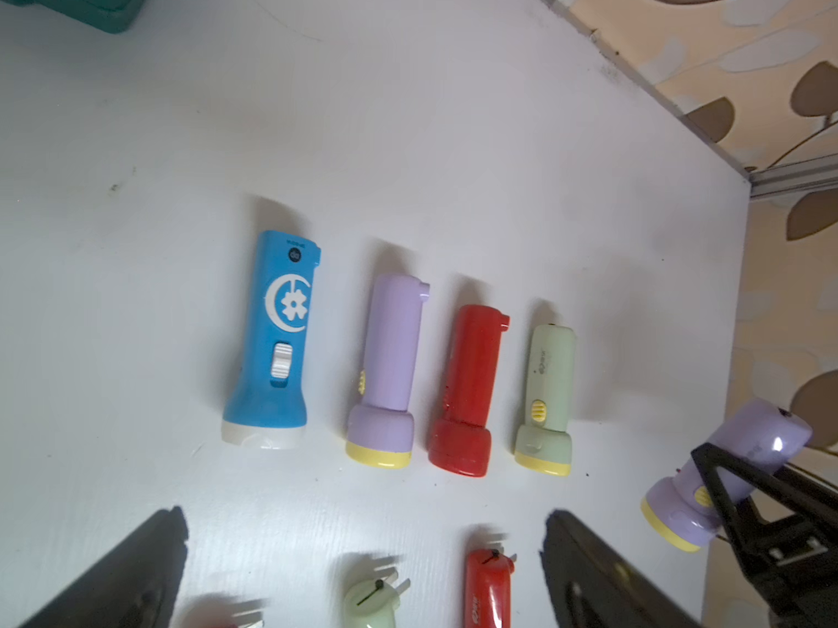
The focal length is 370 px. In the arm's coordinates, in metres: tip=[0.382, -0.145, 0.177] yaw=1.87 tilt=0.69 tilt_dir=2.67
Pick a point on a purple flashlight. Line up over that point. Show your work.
Purple flashlight: pixel (378, 421)
Spot straight below the gripper: (257, 425)
Offset right in the image ≈ 0.079 m
Offset up in the image ≈ -0.009 m
Image right, in the arm's axes = (cos(yaw), sin(yaw)) = (cos(1.87), sin(1.87)) = (-0.295, 0.956)
Image up, in the arm's axes = (-sin(yaw), cos(yaw)) = (-0.956, -0.295)
Move = offset right · image right + offset up · image up = 0.079 · (-0.295, 0.956) + (-0.009) · (-0.956, -0.295) = (-0.015, 0.078) m
New position = tip + move = (0.382, -0.145) + (-0.015, 0.078) = (0.367, -0.067) m
Length of the move = √((-0.015)² + 0.078²) = 0.079 m
Lined up before the move (within 0.02 m)? 0.079 ≥ 0.02, so no
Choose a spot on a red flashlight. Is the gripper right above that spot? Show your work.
Red flashlight: pixel (459, 446)
Spot straight below the gripper: (257, 425)
Offset right in the image ≈ 0.148 m
Offset up in the image ≈ -0.035 m
Image right, in the arm's axes = (cos(yaw), sin(yaw)) = (cos(1.87), sin(1.87)) = (-0.295, 0.956)
Image up, in the arm's axes = (-sin(yaw), cos(yaw)) = (-0.956, -0.295)
Move = offset right · image right + offset up · image up = 0.148 · (-0.295, 0.956) + (-0.035) · (-0.956, -0.295) = (-0.010, 0.152) m
New position = tip + move = (0.382, -0.145) + (-0.010, 0.152) = (0.372, 0.007) m
Length of the move = √((-0.010)² + 0.152²) = 0.152 m
Lined up (within 0.02 m)? 0.152 ≥ 0.02, so no
